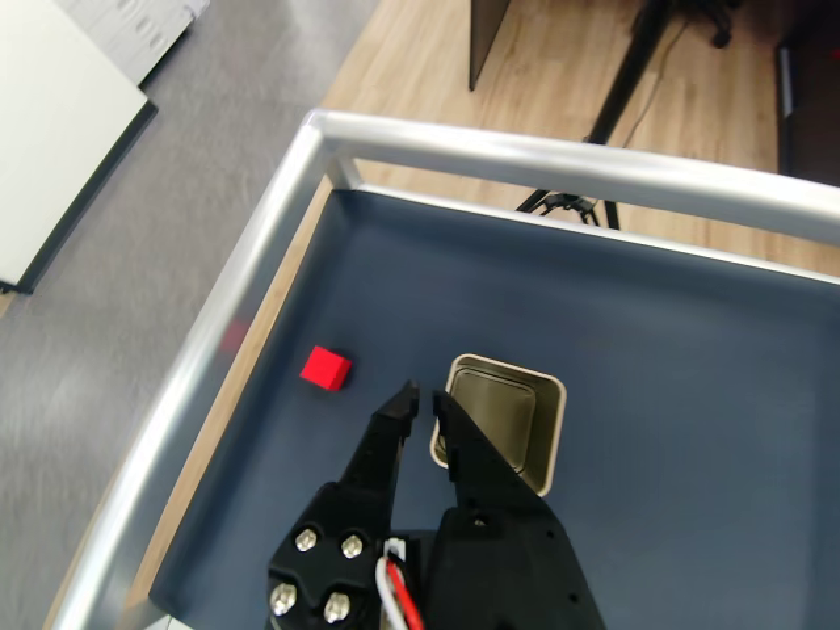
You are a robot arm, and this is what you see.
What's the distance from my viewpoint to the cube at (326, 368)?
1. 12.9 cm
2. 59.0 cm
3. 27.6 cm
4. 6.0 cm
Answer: 3
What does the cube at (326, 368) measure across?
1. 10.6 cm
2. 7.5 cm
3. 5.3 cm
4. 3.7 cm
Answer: 4
